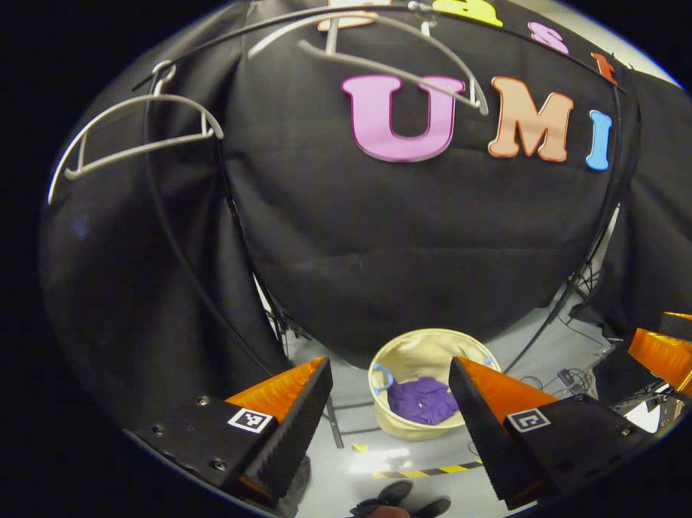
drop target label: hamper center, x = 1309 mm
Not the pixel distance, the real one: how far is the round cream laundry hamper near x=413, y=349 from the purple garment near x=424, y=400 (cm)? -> 25.9 centimeters
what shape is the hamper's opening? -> Round
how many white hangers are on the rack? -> Two
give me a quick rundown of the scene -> A gripper with orange and black fingers faces a black curtain with colourful letters on it, and pale hangers hang from a dark rail. Below, a cream hamper with purple fabric inside sits on a grey floor. There is yellow and black striped tape on the floor, and the tips of someone's shoes show at the bottom.
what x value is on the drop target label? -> 1309 mm
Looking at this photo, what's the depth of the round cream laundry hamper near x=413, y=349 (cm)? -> 65.2 centimeters
